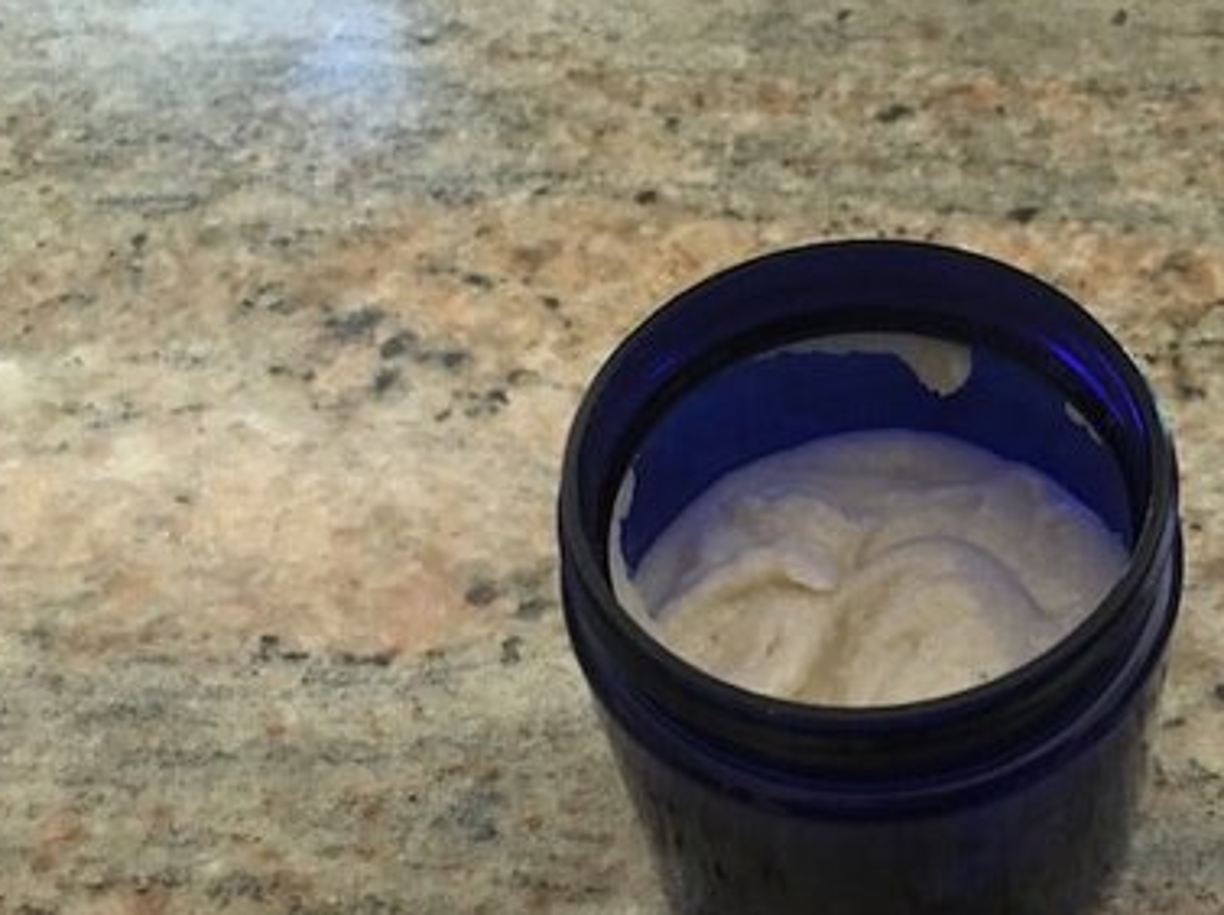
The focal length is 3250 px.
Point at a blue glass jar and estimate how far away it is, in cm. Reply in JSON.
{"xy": [884, 780], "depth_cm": 34.7}
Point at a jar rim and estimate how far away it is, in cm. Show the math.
Position in the image: (865, 715)
Edges: (560, 520), (1176, 494)
Apparent span = √((1176 − 560)² + (520 − 494)²) = 617 px
Real span ≈ 6.5 cm
Distance = focal length × real span / apparent span = 3250 × 6.5 / 617 = 34.2 cm
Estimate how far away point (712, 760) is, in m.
0.351
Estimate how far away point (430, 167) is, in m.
0.472
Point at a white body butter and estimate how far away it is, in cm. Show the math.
Position in the image: (871, 569)
Edges: (637, 588), (1124, 556)
Apparent span = √((1124 − 637)² + (588 − 556)²) = 488 px
Real span ≈ 5.7 cm
Distance = focal length × real span / apparent span = 3250 × 5.7 / 488 = 38.0 cm
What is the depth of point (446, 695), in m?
0.416
